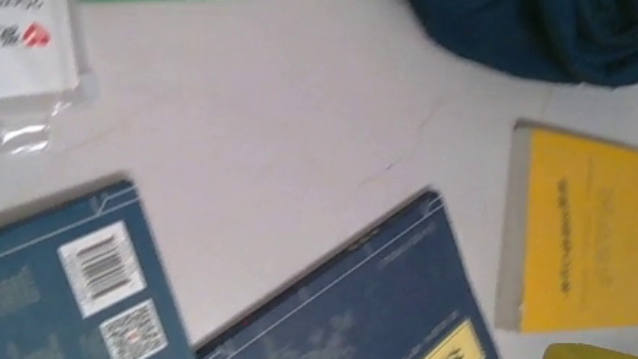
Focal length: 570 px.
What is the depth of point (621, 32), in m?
0.342
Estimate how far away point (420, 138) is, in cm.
35.4
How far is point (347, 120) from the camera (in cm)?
32.6
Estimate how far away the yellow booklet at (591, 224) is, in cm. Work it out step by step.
True span: about 14.2 cm
Edge pixels: (583, 327), (599, 139)
Span in pixels = sqrt((599 - 583)^2 + (327 - 139)^2) = 189 px
Depth = focal length * true span / span in pixels = 570 * 14.2 / 189 = 42.8 cm
